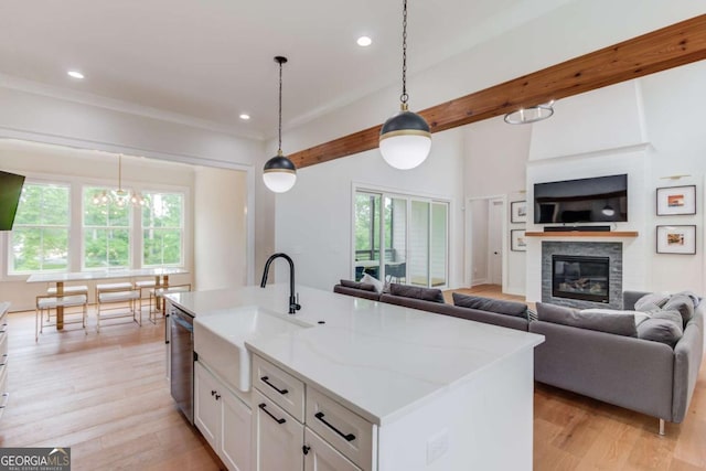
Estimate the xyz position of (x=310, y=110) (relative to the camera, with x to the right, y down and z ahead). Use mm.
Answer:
(-543, -1594, 4375)

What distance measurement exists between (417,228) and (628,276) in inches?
149

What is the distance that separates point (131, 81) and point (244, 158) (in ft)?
6.08

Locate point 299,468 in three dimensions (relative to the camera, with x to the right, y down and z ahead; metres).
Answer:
(-0.20, 0.87, 1.28)

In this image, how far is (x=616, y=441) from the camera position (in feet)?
7.63

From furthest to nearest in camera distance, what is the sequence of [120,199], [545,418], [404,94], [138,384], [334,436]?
[120,199], [138,384], [545,418], [404,94], [334,436]

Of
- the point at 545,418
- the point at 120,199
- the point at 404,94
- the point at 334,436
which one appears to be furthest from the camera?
the point at 120,199

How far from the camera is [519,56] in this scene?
249 centimetres

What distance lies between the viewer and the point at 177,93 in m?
3.80

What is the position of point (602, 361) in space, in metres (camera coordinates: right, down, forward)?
(1.88, 0.95, 2.58)

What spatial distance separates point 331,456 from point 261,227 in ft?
14.6

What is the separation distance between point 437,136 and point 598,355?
612cm

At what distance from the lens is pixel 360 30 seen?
264 centimetres

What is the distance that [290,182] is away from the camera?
2971mm

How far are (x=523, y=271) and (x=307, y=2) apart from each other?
709 centimetres

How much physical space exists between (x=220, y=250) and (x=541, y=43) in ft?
19.4

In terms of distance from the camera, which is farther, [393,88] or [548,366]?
[393,88]

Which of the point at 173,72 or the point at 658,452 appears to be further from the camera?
the point at 173,72

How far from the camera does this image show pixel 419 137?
1.80 metres

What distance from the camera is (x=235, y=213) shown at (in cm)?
600

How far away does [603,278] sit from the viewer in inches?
230

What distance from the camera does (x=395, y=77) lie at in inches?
134

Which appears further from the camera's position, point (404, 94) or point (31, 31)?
point (31, 31)
